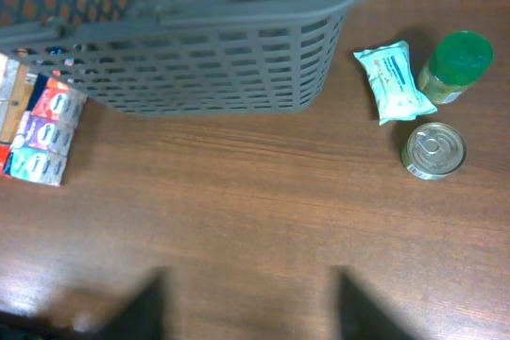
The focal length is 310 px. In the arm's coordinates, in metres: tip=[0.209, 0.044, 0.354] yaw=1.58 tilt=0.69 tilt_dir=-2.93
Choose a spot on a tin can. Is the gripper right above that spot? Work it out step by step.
Tin can: pixel (433, 152)
Where the gripper would land: (294, 254)
Gap right in the image ≈ 0.193 m
Gap up in the image ≈ 0.137 m
Image right, in the arm's axes = (cos(yaw), sin(yaw)) = (cos(1.58), sin(1.58)) = (-0.009, 1.000)
Image up, in the arm's axes = (-sin(yaw), cos(yaw)) = (-1.000, -0.009)
Move = gap right × image right + gap up × image up = 0.193 × (-0.009, 1.000) + 0.137 × (-1.000, -0.009) = (-0.139, 0.192) m
Goal = tip + move = (0.209, 0.044) + (-0.139, 0.192) = (0.070, 0.236) m
Length of the move = √((-0.139)² + 0.192²) = 0.237 m
Lined up (within 0.02 m)? 0.237 ≥ 0.02, so no
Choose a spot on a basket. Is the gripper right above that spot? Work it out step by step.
Basket: pixel (162, 58)
Where the gripper would land: (294, 254)
Gap right in the image ≈ -0.119 m
Gap up in the image ≈ 0.194 m
Image right, in the arm's axes = (cos(yaw), sin(yaw)) = (cos(1.58), sin(1.58)) = (-0.009, 1.000)
Image up, in the arm's axes = (-sin(yaw), cos(yaw)) = (-1.000, -0.009)
Move = gap right × image right + gap up × image up = -0.119 × (-0.009, 1.000) + 0.194 × (-1.000, -0.009) = (-0.193, -0.121) m
Goal = tip + move = (0.209, 0.044) + (-0.193, -0.121) = (0.016, -0.077) m
Length of the move = √((-0.193)² + (-0.121)²) = 0.228 m
Lined up (within 0.02 m)? 0.228 ≥ 0.02, so no
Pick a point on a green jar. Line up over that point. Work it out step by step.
Green jar: pixel (460, 60)
Where the gripper would land: (294, 254)
Gap right in the image ≈ 0.219 m
Gap up in the image ≈ 0.242 m
Image right, in the arm's axes = (cos(yaw), sin(yaw)) = (cos(1.58), sin(1.58)) = (-0.009, 1.000)
Image up, in the arm's axes = (-sin(yaw), cos(yaw)) = (-1.000, -0.009)
Move = gap right × image right + gap up × image up = 0.219 × (-0.009, 1.000) + 0.242 × (-1.000, -0.009) = (-0.244, 0.217) m
Goal = tip + move = (0.209, 0.044) + (-0.244, 0.217) = (-0.035, 0.261) m
Length of the move = √((-0.244)² + 0.217²) = 0.327 m
Lined up before moving (within 0.02 m)? 0.327 ≥ 0.02, so no
